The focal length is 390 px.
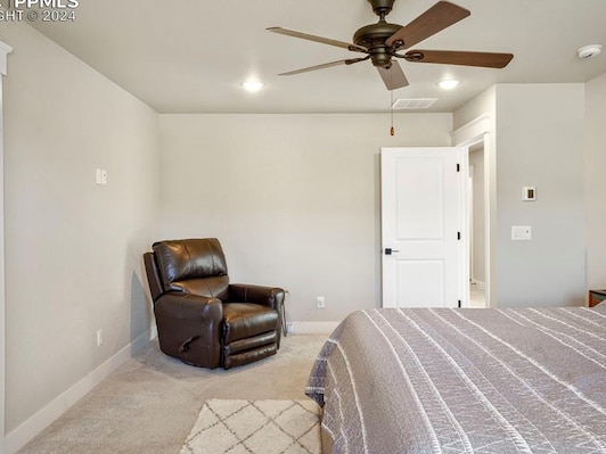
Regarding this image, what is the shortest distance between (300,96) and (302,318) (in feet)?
7.49

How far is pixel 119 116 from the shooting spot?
10.7ft

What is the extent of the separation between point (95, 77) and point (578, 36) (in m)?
3.30

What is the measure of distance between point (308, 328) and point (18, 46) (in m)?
3.34

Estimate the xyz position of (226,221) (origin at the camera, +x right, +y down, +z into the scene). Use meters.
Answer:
(-0.84, -0.06, 4.21)

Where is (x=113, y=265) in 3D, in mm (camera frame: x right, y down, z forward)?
(-1551, 317, 3158)

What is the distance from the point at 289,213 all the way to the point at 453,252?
5.75ft

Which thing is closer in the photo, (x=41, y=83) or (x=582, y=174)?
(x=41, y=83)

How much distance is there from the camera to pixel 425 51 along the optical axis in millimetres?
1810

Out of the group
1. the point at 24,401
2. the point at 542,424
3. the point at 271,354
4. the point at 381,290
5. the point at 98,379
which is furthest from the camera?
the point at 381,290

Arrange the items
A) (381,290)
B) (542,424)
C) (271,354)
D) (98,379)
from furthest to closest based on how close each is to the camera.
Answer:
1. (381,290)
2. (271,354)
3. (98,379)
4. (542,424)

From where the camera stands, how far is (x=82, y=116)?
8.95 feet

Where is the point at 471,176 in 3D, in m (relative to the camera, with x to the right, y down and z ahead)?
(2.90, -0.86, 6.68)

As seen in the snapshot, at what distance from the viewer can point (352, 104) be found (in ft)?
12.5

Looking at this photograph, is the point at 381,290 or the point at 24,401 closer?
the point at 24,401

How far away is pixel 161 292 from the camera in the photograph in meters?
3.33

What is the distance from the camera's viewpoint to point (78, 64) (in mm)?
2651

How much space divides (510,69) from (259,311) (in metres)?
2.76

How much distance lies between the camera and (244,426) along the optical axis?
2.25m

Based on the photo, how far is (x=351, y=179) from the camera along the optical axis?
420 cm

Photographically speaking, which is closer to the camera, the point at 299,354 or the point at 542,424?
the point at 542,424

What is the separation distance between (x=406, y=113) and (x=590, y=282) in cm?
232

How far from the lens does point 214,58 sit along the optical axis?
2666 mm
